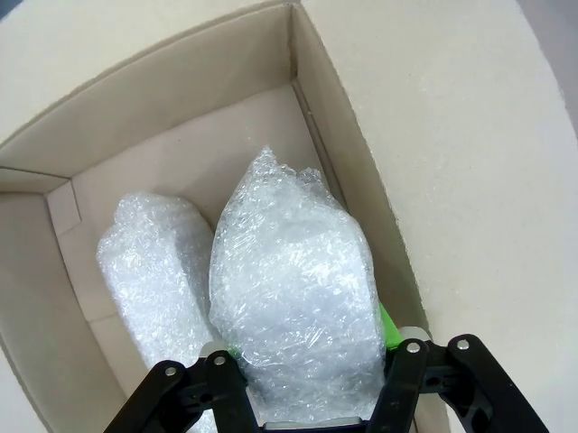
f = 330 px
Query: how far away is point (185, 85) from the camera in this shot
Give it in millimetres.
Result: Around 179 mm.
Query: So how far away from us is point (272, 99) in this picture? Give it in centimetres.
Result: I'd say 23.1 cm.
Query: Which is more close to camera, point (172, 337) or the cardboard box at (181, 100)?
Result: Point (172, 337) is closer to the camera.
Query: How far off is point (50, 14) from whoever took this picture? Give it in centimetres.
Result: 13.6 cm.
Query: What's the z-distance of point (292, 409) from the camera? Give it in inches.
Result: The camera is 4.2 in from point (292, 409).
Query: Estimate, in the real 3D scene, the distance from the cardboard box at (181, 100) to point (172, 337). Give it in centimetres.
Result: The distance is about 14.7 cm.
